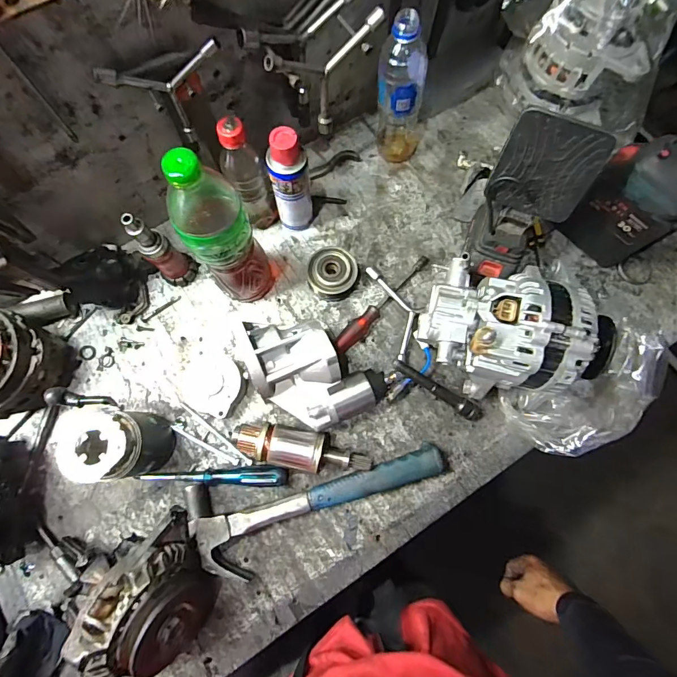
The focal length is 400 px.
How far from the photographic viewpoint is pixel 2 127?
39.0 cm

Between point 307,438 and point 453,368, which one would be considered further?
point 453,368

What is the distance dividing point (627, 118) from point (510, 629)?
143.2cm

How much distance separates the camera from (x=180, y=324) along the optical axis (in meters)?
0.60

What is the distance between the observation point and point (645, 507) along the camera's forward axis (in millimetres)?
1432

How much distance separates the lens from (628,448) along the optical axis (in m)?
1.46

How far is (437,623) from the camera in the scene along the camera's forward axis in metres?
0.50

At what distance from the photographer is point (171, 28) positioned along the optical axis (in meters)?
0.39

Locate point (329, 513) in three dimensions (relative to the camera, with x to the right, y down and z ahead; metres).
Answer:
(-0.012, 0.231, 0.534)

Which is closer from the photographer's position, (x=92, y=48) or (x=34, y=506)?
(x=92, y=48)

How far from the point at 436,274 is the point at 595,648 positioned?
0.49 meters

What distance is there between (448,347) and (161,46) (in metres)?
0.44

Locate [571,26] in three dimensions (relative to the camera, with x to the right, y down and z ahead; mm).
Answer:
(312, -417, 541)

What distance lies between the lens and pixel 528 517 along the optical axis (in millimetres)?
1340

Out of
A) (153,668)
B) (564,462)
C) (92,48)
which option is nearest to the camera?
(92,48)

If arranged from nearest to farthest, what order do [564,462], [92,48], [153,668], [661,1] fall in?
[92,48] < [153,668] < [661,1] < [564,462]

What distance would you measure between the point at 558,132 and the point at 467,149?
10.19 inches

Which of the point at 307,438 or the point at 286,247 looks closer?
the point at 307,438

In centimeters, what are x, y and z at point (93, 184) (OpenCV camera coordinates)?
(-30.8, -19.3, 50.8)

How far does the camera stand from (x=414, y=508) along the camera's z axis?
0.53 meters

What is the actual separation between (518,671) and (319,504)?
1.25 m

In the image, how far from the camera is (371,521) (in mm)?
532

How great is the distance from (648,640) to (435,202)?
1.53 meters
